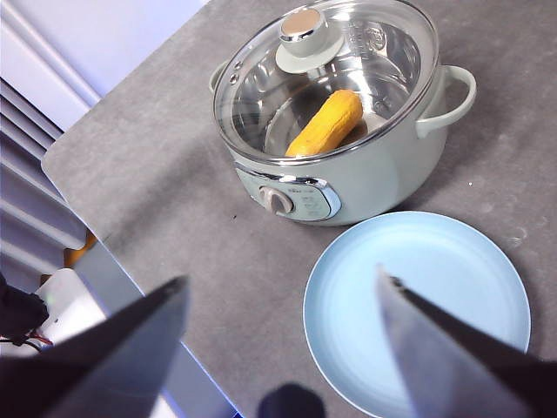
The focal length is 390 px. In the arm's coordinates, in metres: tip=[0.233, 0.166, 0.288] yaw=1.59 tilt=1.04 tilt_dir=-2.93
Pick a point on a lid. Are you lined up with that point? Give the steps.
Lid: at (374, 48)
Where the gripper would land if lowered vertically: below the image
Error right in the image ≈ 0.058 m
Error up in the image ≈ 0.369 m
Image right, in the arm's axes = (cos(yaw), sin(yaw)) = (cos(1.59), sin(1.59)) = (-0.019, 1.000)
Image up, in the arm's axes = (-sin(yaw), cos(yaw)) = (-1.000, -0.019)
Move = error right × image right + error up × image up = 0.058 × (-0.019, 1.000) + 0.369 × (-1.000, -0.019) = (-0.370, 0.051) m
Target = tip + move = (0.233, 0.166) + (-0.370, 0.051) = (-0.137, 0.217) m
Length of the move = √((-0.370)² + 0.051²) = 0.373 m
Lined up (within 0.02 m)? 0.373 ≥ 0.02, so no
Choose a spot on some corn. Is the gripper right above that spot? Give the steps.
Corn: at (341, 112)
Where the gripper would land if lowered vertically: below the image
Error right in the image ≈ 0.010 m
Error up in the image ≈ 0.289 m
Image right, in the arm's axes = (cos(yaw), sin(yaw)) = (cos(1.59), sin(1.59)) = (-0.019, 1.000)
Image up, in the arm's axes = (-sin(yaw), cos(yaw)) = (-1.000, -0.019)
Move = error right × image right + error up × image up = 0.010 × (-0.019, 1.000) + 0.289 × (-1.000, -0.019) = (-0.289, 0.005) m
Target = tip + move = (0.233, 0.166) + (-0.289, 0.005) = (-0.056, 0.171) m
Length of the move = √((-0.289)² + 0.005²) = 0.289 m
Lined up (within 0.02 m)? 0.289 ≥ 0.02, so no
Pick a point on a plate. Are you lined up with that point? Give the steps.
Plate: at (444, 260)
Where the gripper would land if lowered vertically: below the image
Error right in the image ≈ 0.087 m
Error up in the image ≈ 0.135 m
Image right, in the arm's axes = (cos(yaw), sin(yaw)) = (cos(1.59), sin(1.59)) = (-0.019, 1.000)
Image up, in the arm's axes = (-sin(yaw), cos(yaw)) = (-1.000, -0.019)
Move = error right × image right + error up × image up = 0.087 × (-0.019, 1.000) + 0.135 × (-1.000, -0.019) = (-0.137, 0.084) m
Target = tip + move = (0.233, 0.166) + (-0.137, 0.084) = (0.096, 0.250) m
Length of the move = √((-0.137)² + 0.084²) = 0.161 m
Lined up (within 0.02 m)? 0.161 ≥ 0.02, so no
